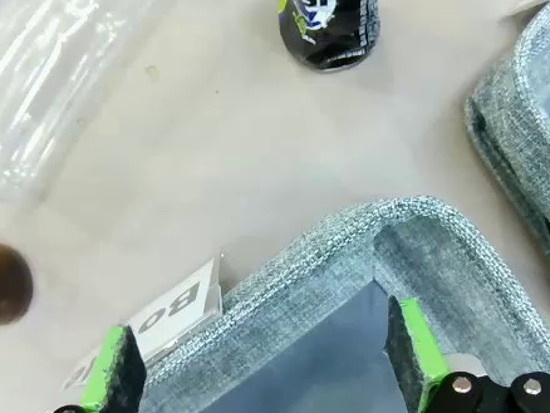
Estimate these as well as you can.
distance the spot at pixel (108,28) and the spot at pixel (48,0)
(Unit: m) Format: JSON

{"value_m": 0.058}

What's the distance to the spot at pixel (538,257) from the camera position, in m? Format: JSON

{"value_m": 0.233}

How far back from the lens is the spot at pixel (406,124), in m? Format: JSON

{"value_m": 0.246}

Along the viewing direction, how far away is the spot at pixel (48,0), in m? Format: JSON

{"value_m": 0.270}

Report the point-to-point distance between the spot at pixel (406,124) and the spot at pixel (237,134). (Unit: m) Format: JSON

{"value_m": 0.095}

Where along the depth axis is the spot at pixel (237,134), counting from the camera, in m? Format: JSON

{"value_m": 0.254}

